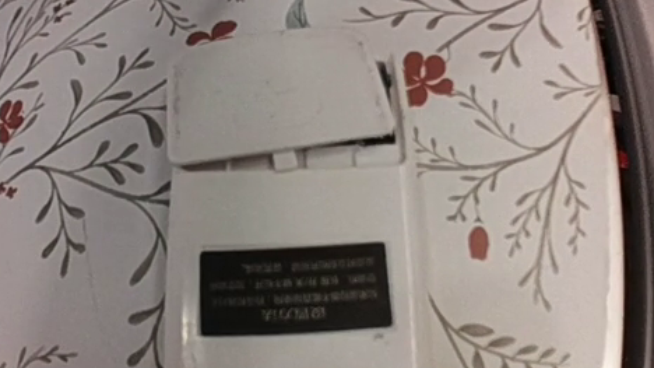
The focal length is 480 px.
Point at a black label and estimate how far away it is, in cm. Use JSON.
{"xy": [305, 290], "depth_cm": 8.9}
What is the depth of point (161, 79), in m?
0.138
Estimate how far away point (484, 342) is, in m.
0.100
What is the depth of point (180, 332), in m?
0.087
